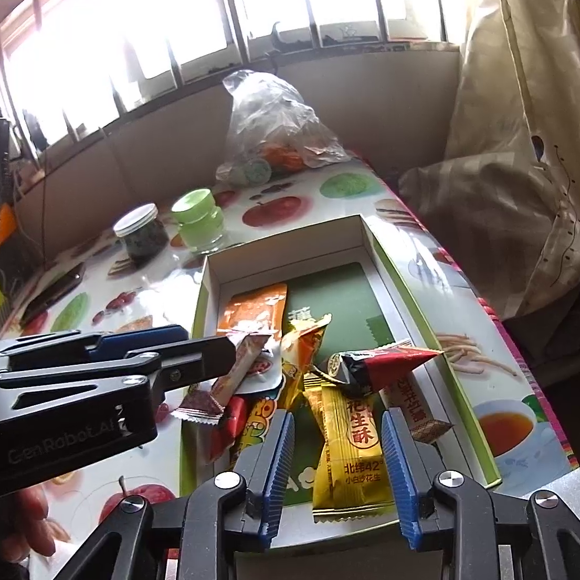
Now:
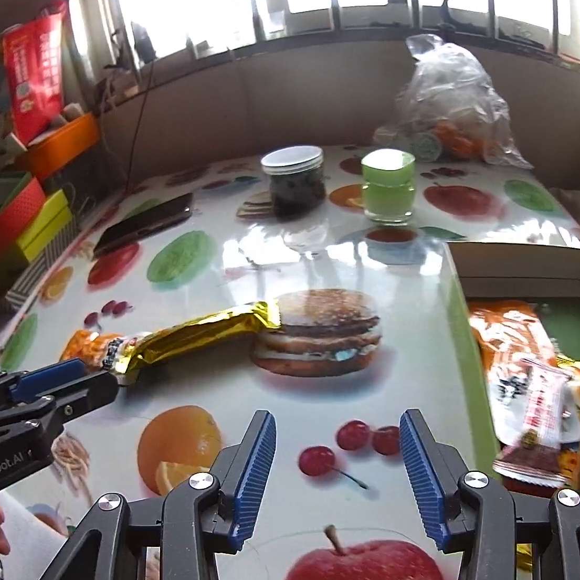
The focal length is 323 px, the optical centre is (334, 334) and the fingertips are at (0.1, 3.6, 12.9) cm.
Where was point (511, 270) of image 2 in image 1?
[280, 259]
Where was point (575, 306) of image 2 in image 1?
[347, 272]
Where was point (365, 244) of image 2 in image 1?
[181, 274]
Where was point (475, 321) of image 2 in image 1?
[227, 314]
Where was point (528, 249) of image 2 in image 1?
[288, 236]
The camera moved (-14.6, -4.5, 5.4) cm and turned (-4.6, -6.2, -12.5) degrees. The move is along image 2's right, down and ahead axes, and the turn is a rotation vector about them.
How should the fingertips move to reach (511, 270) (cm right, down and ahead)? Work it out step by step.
Match in image 1: (280, 259)
Lens distortion: too large to triangulate
Estimated depth ≈ 23.1 cm
Right of the camera ≈ 14.4 cm
Down from the camera ≈ -5.2 cm
Offset = (right, down, depth) - fingertips = (14.4, -5.2, 23.1) - (0.1, 3.6, 12.9) = (14.3, -8.8, 10.2) cm
Would the fingertips close on that exact spot? no
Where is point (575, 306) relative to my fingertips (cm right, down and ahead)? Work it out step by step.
Match in image 1: (347, 272)
Lens distortion: too large to triangulate
Estimated depth ≈ 21.3 cm
Right of the camera ≈ 19.9 cm
Down from the camera ≈ -2.3 cm
Offset = (right, down, depth) - fingertips = (19.9, -2.3, 21.3) - (0.1, 3.6, 12.9) = (19.8, -5.9, 8.4) cm
Would the fingertips close on that exact spot? no
